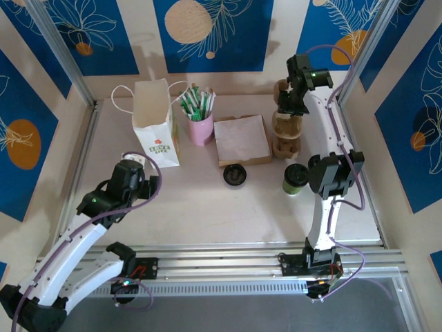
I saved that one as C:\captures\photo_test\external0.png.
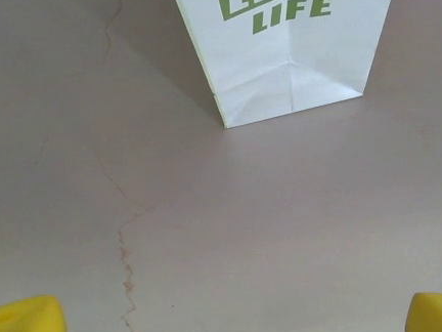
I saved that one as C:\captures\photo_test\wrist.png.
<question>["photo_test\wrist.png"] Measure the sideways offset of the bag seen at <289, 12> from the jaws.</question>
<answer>3.1 cm right</answer>
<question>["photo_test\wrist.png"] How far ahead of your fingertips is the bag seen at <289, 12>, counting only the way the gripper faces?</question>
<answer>16.5 cm</answer>
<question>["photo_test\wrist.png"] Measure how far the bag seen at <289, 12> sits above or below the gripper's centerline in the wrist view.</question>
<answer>5.2 cm up</answer>
